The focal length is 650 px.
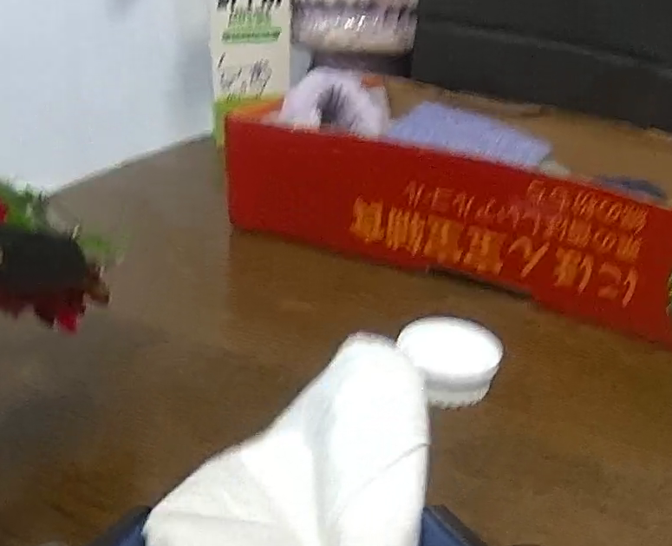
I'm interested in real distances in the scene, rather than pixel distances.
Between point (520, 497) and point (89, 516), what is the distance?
14.0 centimetres

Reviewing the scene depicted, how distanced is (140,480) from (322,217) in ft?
0.66

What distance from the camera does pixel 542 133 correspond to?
50.0cm

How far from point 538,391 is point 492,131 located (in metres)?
0.20

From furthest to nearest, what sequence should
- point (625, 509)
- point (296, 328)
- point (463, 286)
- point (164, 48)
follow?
point (164, 48) → point (463, 286) → point (296, 328) → point (625, 509)

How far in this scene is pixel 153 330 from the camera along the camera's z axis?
0.935 ft

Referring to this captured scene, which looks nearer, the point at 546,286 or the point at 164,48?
the point at 546,286

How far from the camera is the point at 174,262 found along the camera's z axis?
1.155 feet

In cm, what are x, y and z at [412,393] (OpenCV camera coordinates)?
(1.7, 2.6, 13.9)

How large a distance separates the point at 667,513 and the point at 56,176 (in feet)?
3.19

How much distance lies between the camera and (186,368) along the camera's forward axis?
10.15 inches

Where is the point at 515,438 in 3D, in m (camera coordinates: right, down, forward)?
(0.067, 0.059, 0.225)

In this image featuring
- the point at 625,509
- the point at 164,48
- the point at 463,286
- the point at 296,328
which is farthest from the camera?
the point at 164,48

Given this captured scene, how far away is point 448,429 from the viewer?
228 millimetres

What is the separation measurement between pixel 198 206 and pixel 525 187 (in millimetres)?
232

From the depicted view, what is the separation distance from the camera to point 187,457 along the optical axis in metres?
0.21

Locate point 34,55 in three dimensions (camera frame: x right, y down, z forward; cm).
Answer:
(-45.3, -35.1, 87.9)

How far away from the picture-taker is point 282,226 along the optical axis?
1.240 feet

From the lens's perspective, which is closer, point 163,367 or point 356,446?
point 356,446

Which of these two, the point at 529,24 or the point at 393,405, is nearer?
the point at 393,405

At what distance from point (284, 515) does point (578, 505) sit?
122 mm

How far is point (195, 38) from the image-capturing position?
2.482ft

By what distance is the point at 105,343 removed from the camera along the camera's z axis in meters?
0.27
